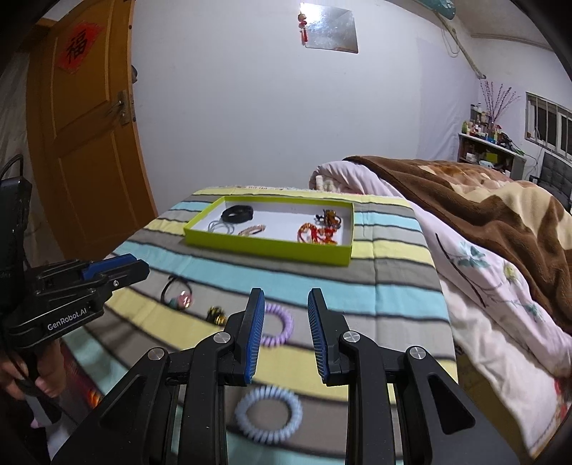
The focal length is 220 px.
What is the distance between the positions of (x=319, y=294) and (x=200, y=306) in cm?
19.1

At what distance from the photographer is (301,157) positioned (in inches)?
55.58

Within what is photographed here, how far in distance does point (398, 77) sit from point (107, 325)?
202.8 cm

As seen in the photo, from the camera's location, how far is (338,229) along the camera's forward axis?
0.38 meters

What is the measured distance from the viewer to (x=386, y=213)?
0.41 meters

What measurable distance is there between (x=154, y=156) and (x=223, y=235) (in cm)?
127.1

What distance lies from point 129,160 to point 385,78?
1763mm

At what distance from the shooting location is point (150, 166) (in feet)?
3.99

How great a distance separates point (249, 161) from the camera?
1359 millimetres

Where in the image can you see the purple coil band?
(277, 327)

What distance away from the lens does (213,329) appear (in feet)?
0.72

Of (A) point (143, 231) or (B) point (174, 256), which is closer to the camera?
(B) point (174, 256)

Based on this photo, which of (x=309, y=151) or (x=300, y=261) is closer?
(x=300, y=261)

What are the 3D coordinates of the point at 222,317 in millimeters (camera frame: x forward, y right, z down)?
(227, -69, 86)

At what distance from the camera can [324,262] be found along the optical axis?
0.30m

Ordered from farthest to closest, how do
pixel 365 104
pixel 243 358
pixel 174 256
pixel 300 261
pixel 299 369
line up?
pixel 365 104 → pixel 174 256 → pixel 300 261 → pixel 299 369 → pixel 243 358

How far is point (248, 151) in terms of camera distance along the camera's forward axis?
1.32 meters

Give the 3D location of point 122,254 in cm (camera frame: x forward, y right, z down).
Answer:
(35.2, -32.4, 2.8)
